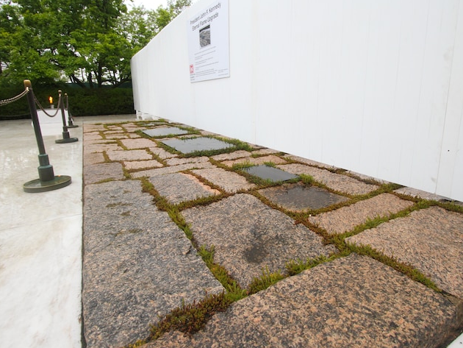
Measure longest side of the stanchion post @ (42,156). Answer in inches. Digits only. 34
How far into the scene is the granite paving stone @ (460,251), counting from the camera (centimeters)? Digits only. 135
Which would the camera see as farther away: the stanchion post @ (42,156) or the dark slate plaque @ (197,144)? dark slate plaque
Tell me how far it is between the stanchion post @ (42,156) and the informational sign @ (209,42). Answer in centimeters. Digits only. 255
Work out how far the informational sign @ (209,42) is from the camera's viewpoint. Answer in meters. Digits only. 4.19
